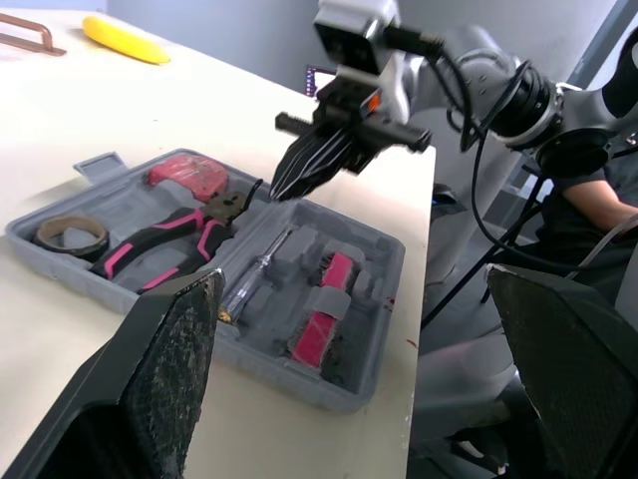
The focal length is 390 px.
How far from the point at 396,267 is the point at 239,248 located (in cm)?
13.1

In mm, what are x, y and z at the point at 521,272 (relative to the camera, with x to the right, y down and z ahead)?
(47, 8, 91)

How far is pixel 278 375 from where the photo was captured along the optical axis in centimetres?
20.8

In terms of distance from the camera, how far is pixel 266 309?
244 millimetres

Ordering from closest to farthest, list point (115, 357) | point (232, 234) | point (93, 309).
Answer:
point (115, 357), point (93, 309), point (232, 234)

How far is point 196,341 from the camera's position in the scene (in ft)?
0.273

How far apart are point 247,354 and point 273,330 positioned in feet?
0.088

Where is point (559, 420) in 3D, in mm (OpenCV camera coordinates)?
(46, 35, 74)

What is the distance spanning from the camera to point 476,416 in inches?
15.60

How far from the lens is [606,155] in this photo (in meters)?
0.330

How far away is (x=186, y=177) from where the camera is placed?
0.328 meters

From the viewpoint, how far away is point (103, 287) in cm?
21.4

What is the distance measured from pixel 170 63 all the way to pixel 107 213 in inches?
20.03

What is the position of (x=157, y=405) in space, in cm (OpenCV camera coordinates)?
(-2.7, 2.7, 6.3)

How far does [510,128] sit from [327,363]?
26.5cm

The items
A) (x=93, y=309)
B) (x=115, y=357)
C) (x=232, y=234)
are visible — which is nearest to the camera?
(x=115, y=357)

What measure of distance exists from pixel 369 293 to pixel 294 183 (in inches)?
4.08

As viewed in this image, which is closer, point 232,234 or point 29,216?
point 29,216

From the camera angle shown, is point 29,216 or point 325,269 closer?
point 29,216

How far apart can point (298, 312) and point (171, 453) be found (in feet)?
0.597

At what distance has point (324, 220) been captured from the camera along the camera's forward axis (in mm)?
356

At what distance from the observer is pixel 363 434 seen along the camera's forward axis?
8.19 inches

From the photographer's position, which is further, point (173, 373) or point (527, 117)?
point (527, 117)
